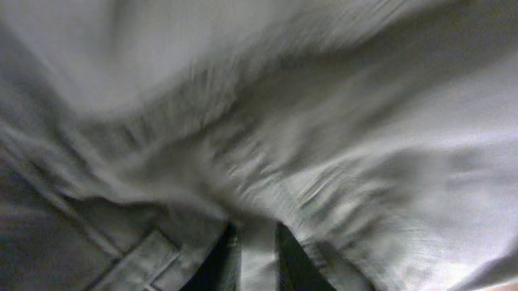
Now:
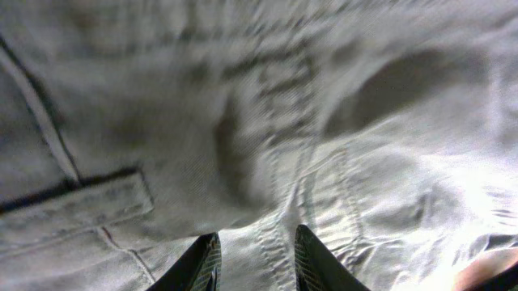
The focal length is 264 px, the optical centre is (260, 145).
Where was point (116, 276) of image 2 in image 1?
out of view
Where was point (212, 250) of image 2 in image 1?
on the gripper
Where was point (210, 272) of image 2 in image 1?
on the gripper
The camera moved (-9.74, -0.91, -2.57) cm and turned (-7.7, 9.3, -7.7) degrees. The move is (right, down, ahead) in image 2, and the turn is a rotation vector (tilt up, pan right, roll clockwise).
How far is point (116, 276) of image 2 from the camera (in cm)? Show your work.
Match in image 1: out of view, so can't triangulate
Estimated depth ≈ 10.9 cm
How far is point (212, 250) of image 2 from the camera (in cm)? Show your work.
Match in image 1: it moves with the camera, so can't triangulate
Estimated depth ≈ 8.1 cm
